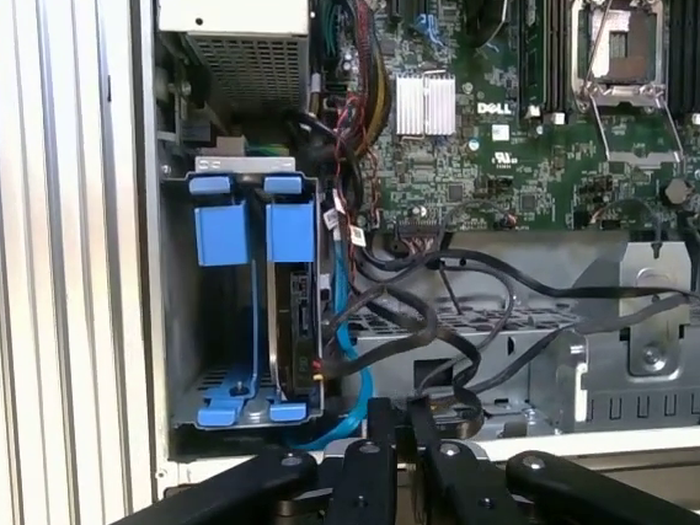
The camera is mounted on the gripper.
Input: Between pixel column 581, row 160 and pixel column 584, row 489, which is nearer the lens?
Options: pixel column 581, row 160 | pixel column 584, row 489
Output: pixel column 584, row 489
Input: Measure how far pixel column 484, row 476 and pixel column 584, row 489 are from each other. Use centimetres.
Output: 1.9 centimeters
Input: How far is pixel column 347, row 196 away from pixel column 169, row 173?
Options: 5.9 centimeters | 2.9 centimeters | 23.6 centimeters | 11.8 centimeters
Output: 11.8 centimeters
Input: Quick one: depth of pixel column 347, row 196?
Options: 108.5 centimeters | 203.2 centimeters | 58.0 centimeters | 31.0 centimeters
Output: 31.0 centimeters
